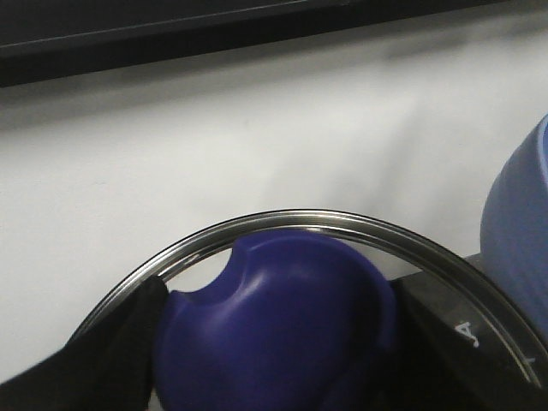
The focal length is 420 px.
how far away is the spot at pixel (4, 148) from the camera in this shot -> 30.8 cm
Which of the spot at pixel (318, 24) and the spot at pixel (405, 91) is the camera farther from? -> The spot at pixel (405, 91)
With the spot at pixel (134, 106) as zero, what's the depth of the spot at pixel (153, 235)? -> 5.7 cm
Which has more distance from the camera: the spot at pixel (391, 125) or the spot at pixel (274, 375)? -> The spot at pixel (391, 125)
